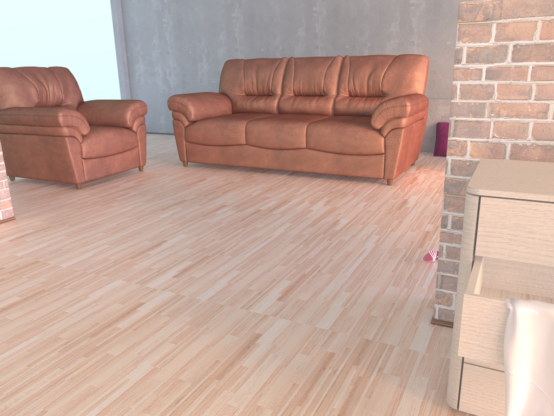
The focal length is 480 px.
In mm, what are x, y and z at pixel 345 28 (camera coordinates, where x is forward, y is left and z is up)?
(5175, -738, 1935)

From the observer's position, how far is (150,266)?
224cm

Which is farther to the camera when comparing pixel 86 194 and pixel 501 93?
pixel 86 194

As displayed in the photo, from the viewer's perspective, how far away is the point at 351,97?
4.29 metres

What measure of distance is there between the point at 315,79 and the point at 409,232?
222cm

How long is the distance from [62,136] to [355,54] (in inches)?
124

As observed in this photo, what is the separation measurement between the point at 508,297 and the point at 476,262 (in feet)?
0.58

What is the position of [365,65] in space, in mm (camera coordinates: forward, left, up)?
(4211, -781, 1247)

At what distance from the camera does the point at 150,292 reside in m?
1.98

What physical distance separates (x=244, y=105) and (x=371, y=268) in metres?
2.90

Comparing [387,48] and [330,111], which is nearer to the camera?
[330,111]

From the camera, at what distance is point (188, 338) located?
64.6 inches

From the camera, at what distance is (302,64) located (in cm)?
449

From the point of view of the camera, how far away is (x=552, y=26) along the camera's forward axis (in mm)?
1319

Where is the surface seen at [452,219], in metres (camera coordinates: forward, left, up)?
(1.58, -0.58, -0.04)

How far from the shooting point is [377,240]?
98.8 inches

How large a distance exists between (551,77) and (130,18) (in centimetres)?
616

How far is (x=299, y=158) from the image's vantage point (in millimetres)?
3893

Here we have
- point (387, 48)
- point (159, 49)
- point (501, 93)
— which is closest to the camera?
point (501, 93)

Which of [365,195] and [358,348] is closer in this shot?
[358,348]

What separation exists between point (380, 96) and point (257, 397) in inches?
133

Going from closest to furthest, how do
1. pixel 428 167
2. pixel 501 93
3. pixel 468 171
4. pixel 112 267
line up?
1. pixel 501 93
2. pixel 468 171
3. pixel 112 267
4. pixel 428 167

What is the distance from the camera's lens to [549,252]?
3.45 feet
